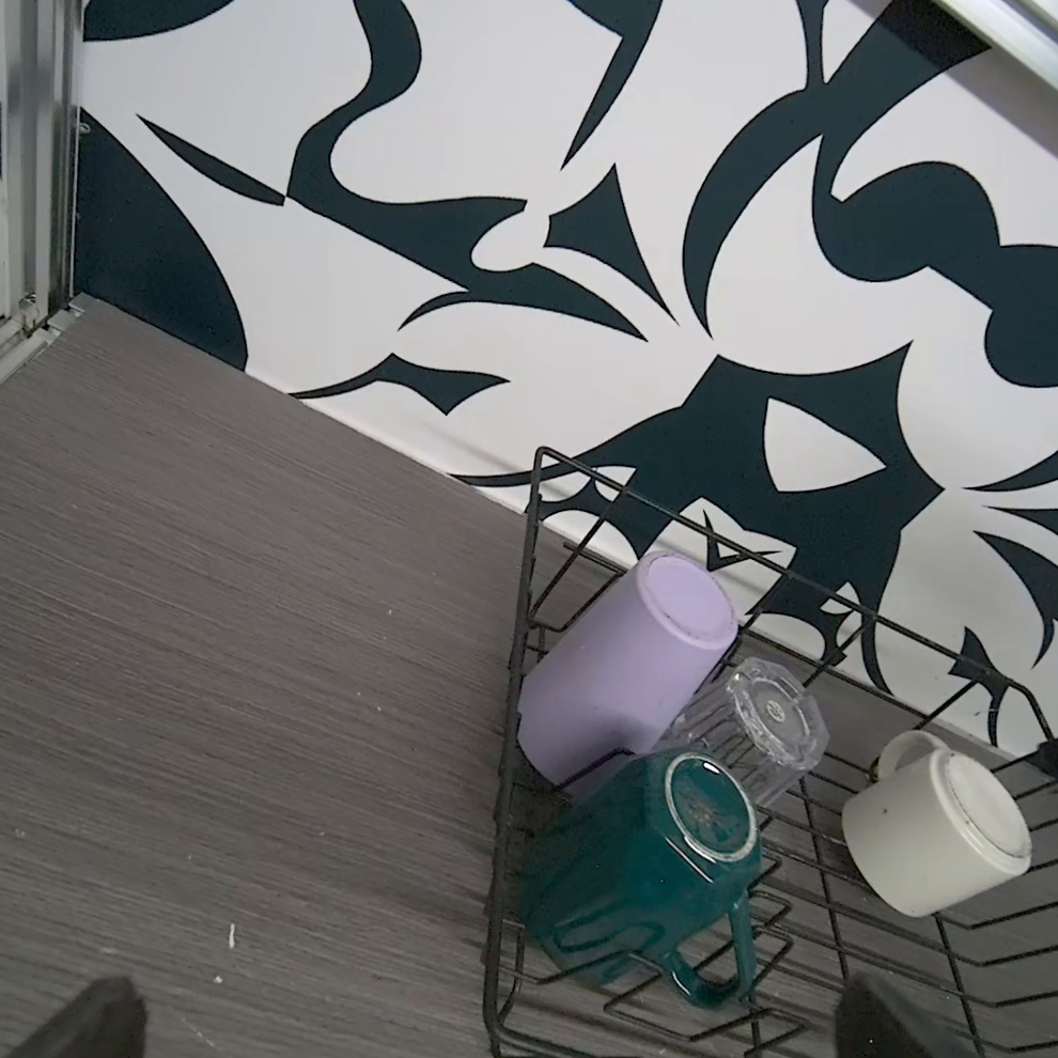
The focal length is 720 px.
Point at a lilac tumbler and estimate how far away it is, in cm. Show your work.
Pixel: (608, 687)
Edges: (538, 769), (711, 574)
Apparent span = √((711 − 538)² + (769 − 574)²) = 261 px
Physical span ≈ 14.4 cm
Distance from the camera = focal length × physical span / apparent span = 720 × 14.4 / 261 = 39.7 cm
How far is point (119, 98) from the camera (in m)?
0.478
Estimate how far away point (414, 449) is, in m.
0.628
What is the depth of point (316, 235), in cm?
52.1
